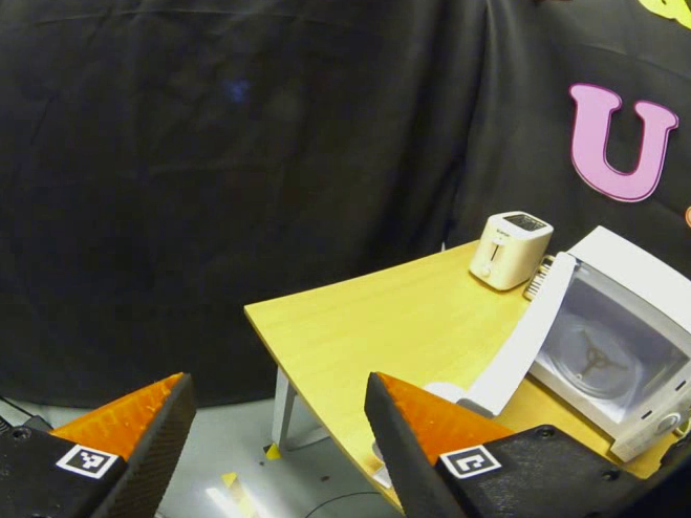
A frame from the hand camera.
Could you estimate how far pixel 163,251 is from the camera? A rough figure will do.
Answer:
25in or so.
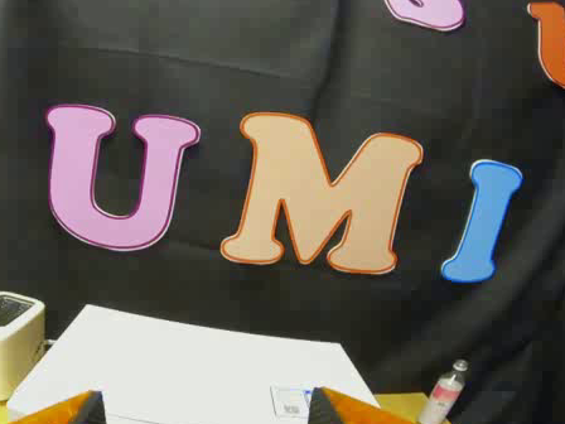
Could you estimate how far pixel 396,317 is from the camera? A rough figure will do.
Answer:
29in or so.
